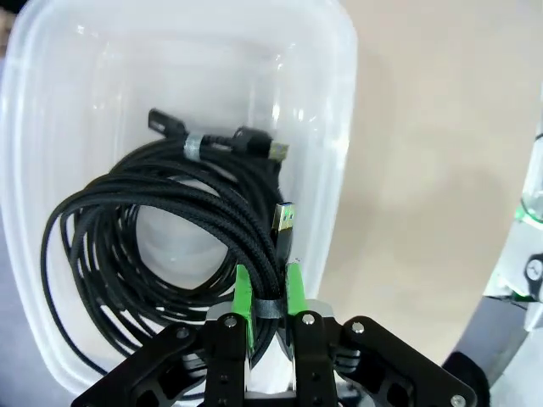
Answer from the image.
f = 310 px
**Which has more distance from the camera: the surface at [240, 308] or the surface at [248, 186]?**
The surface at [248, 186]

**Looking at this photo, what's the depth of the surface at [484, 313]?**
154.2 centimetres

**Tell me the distance from the viewpoint to the surface at [456, 262].**
34.4 centimetres

**The surface at [352, 186] and the surface at [484, 313]: distance?**
190.9 centimetres

**What is the direct line distance between the surface at [456, 262] and the surface at [240, 308]?**
34.2 centimetres

**Please give distance of the surface at [248, 186] from the surface at [394, 270].**
22.3 centimetres

**The surface at [394, 270] is how far from the camera?**
33.4 centimetres

**Is distance camera to the surface at [473, 101] smaller than 10 centimetres? (Y/N)**
N

